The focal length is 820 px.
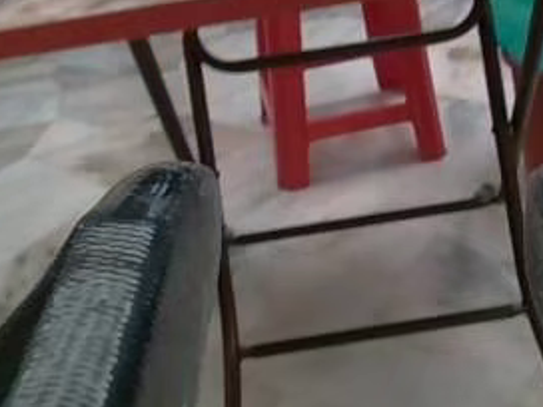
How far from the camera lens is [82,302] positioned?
66 mm

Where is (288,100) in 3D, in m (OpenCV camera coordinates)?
(0.031, -0.184, 1.445)

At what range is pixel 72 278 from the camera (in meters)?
0.068

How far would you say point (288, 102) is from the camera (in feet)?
4.749

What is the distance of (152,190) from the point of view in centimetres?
8.2

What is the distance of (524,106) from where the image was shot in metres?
0.905

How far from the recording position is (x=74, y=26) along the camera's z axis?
0.478 meters

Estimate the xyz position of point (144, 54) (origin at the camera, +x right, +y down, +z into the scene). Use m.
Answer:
(-0.142, -0.168, 0.916)

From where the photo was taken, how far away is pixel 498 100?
95.2 centimetres

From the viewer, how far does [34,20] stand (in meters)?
0.481

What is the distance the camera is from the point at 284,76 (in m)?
1.419
